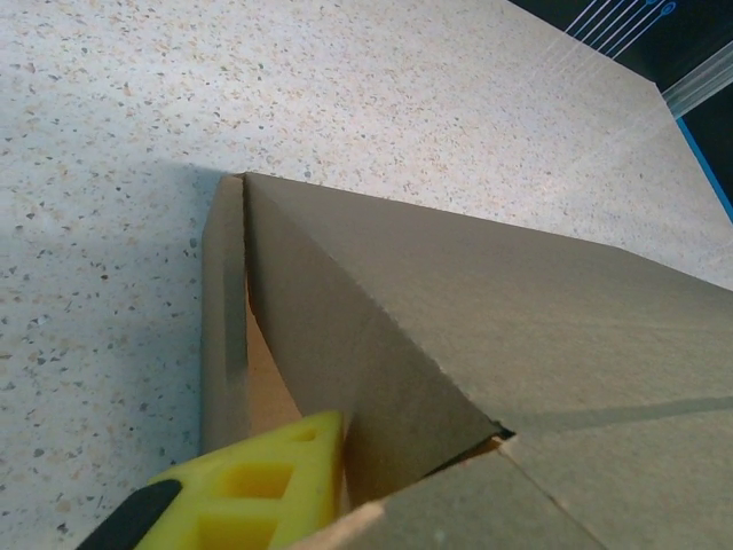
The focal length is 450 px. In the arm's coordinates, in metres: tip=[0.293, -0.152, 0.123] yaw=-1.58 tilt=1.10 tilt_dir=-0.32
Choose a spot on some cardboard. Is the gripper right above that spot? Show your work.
Cardboard: at (451, 331)
Spot straight below the gripper: (372, 438)
Offset right in the image ~ 0.004 m
Offset up in the image ~ 0.016 m
Image right, in the arm's axes = (cos(yaw), sin(yaw)) = (cos(-1.58), sin(-1.58)) = (-0.009, -1.000)
Image up, in the arm's axes = (-sin(yaw), cos(yaw)) = (1.000, -0.009)
Move = offset right * image right + offset up * image up = 0.004 * (-0.009, -1.000) + 0.016 * (1.000, -0.009) = (0.016, -0.004) m
Goal = tip + move = (0.293, -0.152) + (0.016, -0.004) = (0.309, -0.156) m
Length of the move = sqrt(0.016**2 + (-0.004)**2) = 0.016 m
Lined up (within 0.02 m)? 0.016 < 0.02, so yes
